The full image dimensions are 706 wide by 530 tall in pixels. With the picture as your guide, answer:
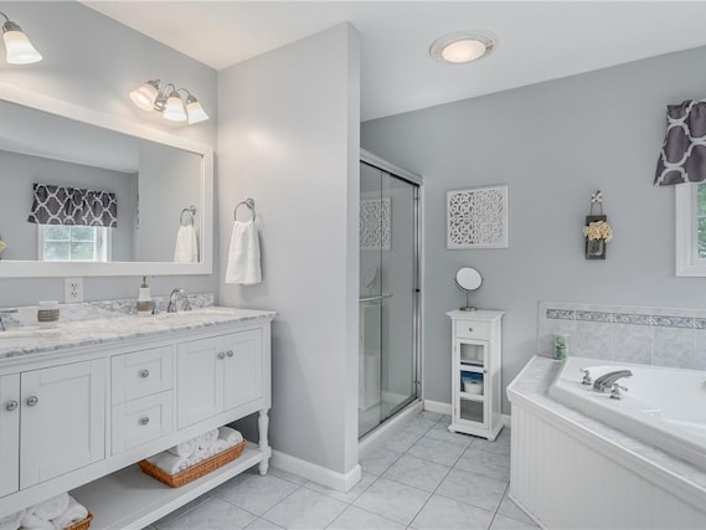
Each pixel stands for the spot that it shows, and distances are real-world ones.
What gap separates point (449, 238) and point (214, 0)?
2.24 metres

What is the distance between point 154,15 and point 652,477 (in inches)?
119

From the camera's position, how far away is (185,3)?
6.66 ft

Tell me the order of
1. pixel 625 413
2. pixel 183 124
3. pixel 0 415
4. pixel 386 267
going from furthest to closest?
pixel 386 267, pixel 183 124, pixel 625 413, pixel 0 415

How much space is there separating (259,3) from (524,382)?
2.46m

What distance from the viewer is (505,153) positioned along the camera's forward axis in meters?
3.04

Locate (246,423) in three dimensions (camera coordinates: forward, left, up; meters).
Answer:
(2.52, 0.68, -1.01)

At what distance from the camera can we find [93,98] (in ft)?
6.73

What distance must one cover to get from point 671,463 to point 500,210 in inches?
78.6

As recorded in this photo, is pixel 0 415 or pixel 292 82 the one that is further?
pixel 292 82

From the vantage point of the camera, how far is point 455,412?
2.96m

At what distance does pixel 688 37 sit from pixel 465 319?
6.99 feet

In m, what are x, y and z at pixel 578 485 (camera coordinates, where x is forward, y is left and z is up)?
(1.66, -0.93, -0.91)

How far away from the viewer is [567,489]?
5.64 ft

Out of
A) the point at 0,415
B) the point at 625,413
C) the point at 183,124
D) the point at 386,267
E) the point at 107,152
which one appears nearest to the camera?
the point at 0,415

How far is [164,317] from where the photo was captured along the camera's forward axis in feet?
6.93

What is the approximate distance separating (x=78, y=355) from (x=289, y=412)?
123 centimetres

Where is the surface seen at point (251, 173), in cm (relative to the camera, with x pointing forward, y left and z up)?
(253, 65, 58)

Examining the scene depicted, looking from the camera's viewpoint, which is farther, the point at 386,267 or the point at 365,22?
the point at 386,267

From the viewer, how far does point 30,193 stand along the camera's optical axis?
5.89ft

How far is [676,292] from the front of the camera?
250cm

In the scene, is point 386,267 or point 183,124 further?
point 386,267

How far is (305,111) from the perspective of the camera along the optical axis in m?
2.30
